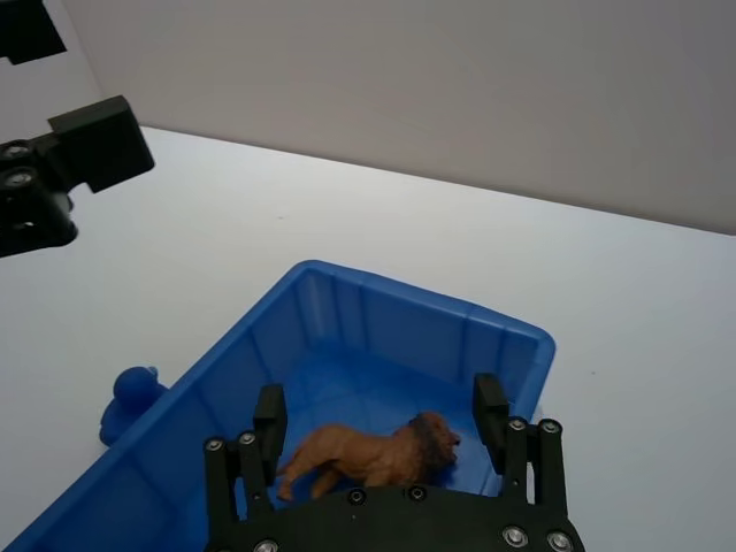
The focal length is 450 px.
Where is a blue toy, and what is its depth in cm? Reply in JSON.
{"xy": [130, 397], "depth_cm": 28.8}
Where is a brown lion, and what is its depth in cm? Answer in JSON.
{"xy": [374, 454], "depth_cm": 25.1}
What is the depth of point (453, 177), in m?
0.528
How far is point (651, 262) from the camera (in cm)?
39.6
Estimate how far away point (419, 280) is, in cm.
40.9
